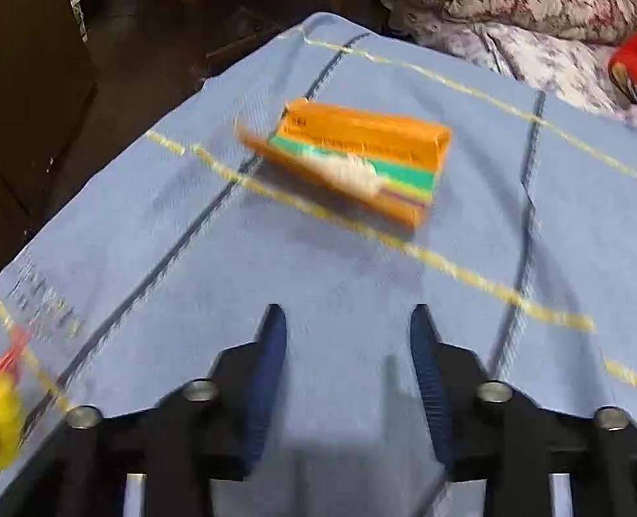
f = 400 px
Question: Point (135, 49) is how far from the camera, in millimetres? A rough figure will do. Reply in plain English.
Answer: Roughly 1347mm from the viewpoint.

Question: Compute the depth difference, point (34, 185) minus point (613, 216). In millimetres, please. A rough figure will do. Reply in plain English.
Answer: Depth difference is 595mm.

Question: Point (586, 251) is how far from the camera, in millimetres? A rough figure will do. Reply in plain English.
Answer: 186mm from the camera.

Question: So how far away from us is point (459, 337) in this picture, in millimetres? A rough figure will do. Reply in plain English.
Answer: Estimated at 169mm.

Question: Does the gap between the lens and point (233, 380) exceed 70mm? True or false?
Answer: True

Question: Along the viewing direction, how far away is point (244, 338), in millimetres? A rough figure will do. Reply in plain English.
Answer: 177mm from the camera.

